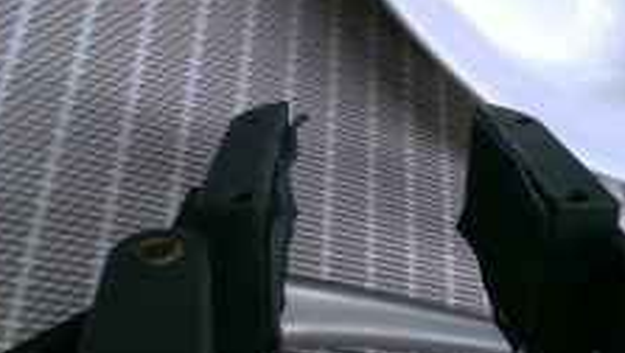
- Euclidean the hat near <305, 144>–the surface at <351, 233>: Not visible.
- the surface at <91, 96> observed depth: 13 cm.
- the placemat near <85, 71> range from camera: 13 cm.
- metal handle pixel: <374, 320>
